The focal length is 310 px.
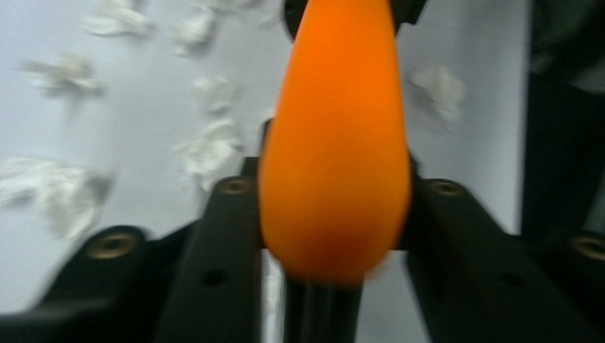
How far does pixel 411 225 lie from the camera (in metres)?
0.084

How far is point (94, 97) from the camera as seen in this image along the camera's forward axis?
21.7cm

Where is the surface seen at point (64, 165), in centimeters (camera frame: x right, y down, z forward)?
(-15.9, -0.4, 20.6)

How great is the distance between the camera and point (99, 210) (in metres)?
0.200

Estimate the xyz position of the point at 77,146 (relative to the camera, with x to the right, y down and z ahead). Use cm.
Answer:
(-15.2, -1.7, 20.9)

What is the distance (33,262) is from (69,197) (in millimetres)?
47

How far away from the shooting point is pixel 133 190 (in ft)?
0.665

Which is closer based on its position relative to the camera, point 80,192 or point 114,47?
point 80,192

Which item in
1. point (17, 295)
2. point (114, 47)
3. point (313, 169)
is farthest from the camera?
point (114, 47)

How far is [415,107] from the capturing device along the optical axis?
0.215m

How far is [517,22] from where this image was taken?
0.230m

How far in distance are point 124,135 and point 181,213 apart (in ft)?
0.228

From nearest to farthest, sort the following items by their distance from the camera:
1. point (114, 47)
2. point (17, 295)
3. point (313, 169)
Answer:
point (313, 169) → point (17, 295) → point (114, 47)

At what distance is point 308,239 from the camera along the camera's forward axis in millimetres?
66

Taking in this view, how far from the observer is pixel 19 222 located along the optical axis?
0.650 ft

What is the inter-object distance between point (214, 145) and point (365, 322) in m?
0.141

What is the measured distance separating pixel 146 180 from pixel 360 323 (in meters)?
0.163

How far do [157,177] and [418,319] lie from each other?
18.7 cm

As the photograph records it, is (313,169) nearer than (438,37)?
Yes

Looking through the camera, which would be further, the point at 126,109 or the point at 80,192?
the point at 126,109

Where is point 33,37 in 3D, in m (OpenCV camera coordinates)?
(-0.200, -0.099, 0.229)

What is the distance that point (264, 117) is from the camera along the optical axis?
0.700 ft

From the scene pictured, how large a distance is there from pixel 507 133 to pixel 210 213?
0.708ft
